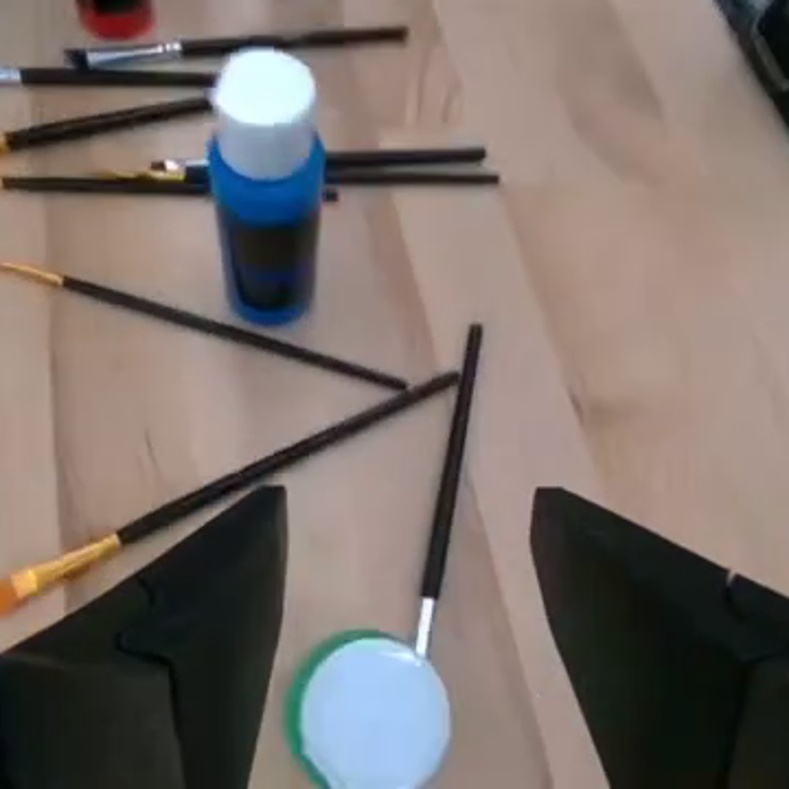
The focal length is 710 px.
If the image centre were the origin and the x-axis pointed left, would the blue bottle @ (264, 145)'s x value be positive or negative? Return JSON.
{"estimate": "positive"}
Would the left arm have the shorter reach to the white cap @ (264, 95), if arms stood at the photo's left and right edges? Return JSON.
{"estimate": "yes"}
In a selfie-style mirrored version of this photo, is the white cap @ (264, 95) on the right side? Return JSON.
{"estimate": "yes"}
